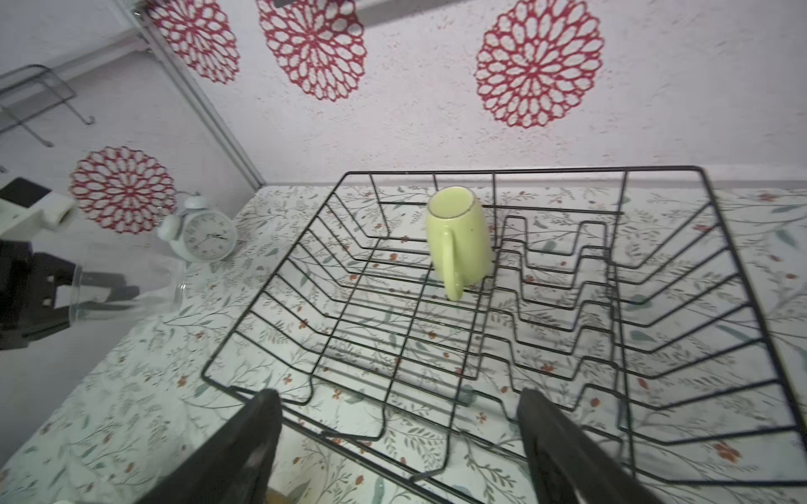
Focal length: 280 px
What is the depth gap between the gripper fingertips and the rack @ <612, 316>, along the approach direction only (cm)?
Answer: 20.0 cm.
What is the depth gap between the gripper fingertips and the lime-green mug, along the approach direction only (cm)?
Answer: 24.3 cm.
left or right of the gripper, the lime-green mug?
Answer: Right.
How far should the hand move laterally to line up with the rack @ <612, 316> (cm)?
Answer: Right 24.5 cm.
